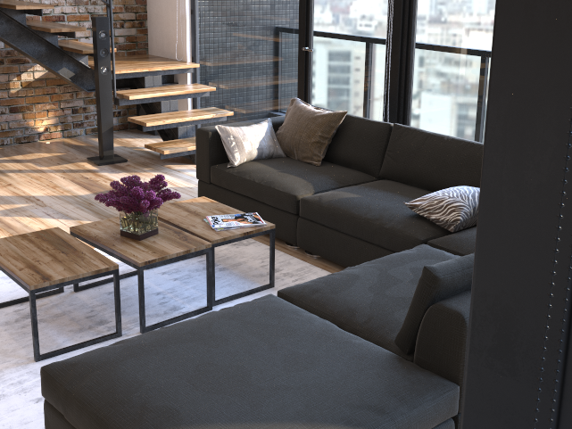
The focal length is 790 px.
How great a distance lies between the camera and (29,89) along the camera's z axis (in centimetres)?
727

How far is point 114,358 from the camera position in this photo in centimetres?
268

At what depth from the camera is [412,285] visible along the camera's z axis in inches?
129

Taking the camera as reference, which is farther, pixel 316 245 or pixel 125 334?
pixel 316 245

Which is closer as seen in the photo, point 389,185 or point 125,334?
point 125,334

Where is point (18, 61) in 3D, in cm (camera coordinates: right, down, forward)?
(-240, -137, 715)

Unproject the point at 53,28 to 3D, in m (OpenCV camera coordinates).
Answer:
(-1.87, -1.50, 6.40)

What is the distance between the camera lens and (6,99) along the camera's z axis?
7169 mm

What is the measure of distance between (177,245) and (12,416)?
3.61ft

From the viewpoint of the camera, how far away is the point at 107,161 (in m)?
6.69

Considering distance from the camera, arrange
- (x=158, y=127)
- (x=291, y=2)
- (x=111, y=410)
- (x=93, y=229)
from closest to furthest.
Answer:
(x=111, y=410), (x=93, y=229), (x=291, y=2), (x=158, y=127)

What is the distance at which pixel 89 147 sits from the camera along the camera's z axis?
23.8 ft

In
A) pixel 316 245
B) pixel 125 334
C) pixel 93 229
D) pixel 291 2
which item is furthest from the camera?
pixel 291 2

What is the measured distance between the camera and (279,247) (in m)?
4.80

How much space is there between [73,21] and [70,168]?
166 cm

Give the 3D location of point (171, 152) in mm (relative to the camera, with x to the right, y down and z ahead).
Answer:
(-921, -499, 6419)

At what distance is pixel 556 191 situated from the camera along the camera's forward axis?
63cm

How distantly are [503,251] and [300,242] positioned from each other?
3.99m

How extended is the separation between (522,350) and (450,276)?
199cm

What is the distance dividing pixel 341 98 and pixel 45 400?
12.7 feet

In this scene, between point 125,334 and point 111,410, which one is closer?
point 111,410

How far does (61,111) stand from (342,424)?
19.3 ft

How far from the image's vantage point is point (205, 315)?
3081 mm
